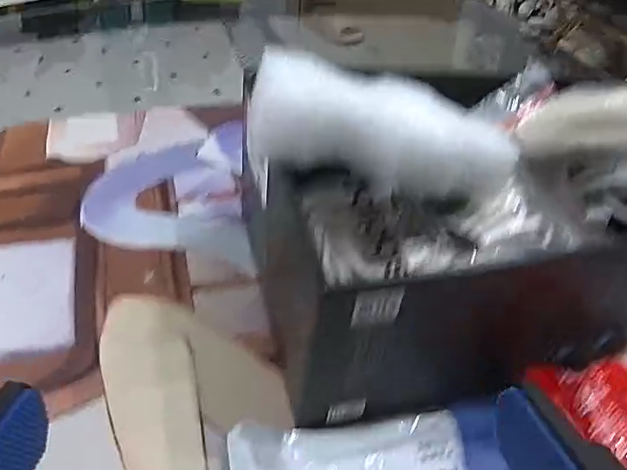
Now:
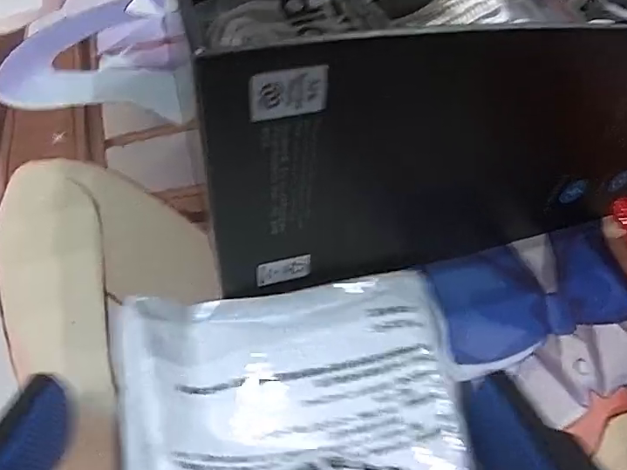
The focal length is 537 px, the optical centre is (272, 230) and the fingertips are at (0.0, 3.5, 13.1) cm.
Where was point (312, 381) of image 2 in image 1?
out of view
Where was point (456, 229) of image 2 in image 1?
[474, 382]
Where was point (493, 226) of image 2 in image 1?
[501, 376]
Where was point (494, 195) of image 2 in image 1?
[503, 359]
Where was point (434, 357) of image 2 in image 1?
out of view
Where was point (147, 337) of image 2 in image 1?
[252, 457]
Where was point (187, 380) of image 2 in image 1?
out of view
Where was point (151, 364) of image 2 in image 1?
out of view
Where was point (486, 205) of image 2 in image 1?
[497, 365]
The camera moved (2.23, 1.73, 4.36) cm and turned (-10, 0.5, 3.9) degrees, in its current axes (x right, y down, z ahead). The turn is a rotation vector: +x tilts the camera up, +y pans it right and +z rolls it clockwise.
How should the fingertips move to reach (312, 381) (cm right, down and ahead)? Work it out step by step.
Match in image 1: out of view, so can't triangulate
Depth by eye ≈ 11.6 cm
Right of the camera = (x − centre x) × depth ÷ focal length = (312 − 272) × 11.6 ÷ 537 = 0.9 cm
Down from the camera = (y − centre y) × depth ÷ focal length = (381 − 230) × 11.6 ÷ 537 = 3.3 cm
From the fingertips = (right, down, depth) − fingertips = (0.9, 3.3, 11.6) − (0.0, 3.5, 13.1) = (0.9, -0.2, -1.5) cm
Would the fingertips close on that exact spot? yes
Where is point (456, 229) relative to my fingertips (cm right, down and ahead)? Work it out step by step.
Match in image 1: (474, 382)
Lens distortion: too large to triangulate
Depth by eye ≈ 13.2 cm
Right of the camera ≈ 4.7 cm
Down from the camera ≈ 0.0 cm
From the fingertips = (right, down, depth) − fingertips = (4.7, 0.0, 13.2) − (0.0, 3.5, 13.1) = (4.7, -3.5, 0.1) cm
Would the fingertips close on that exact spot? no
